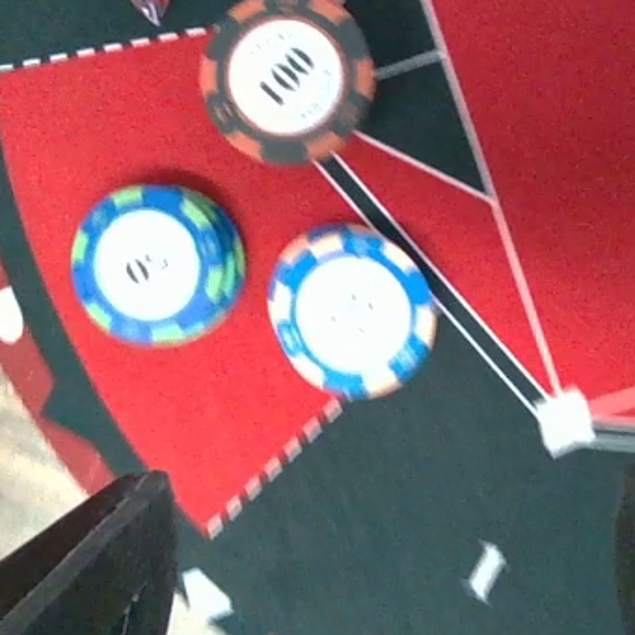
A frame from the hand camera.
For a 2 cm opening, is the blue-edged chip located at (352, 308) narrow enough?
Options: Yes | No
No
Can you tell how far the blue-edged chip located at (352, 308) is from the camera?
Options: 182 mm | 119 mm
182 mm
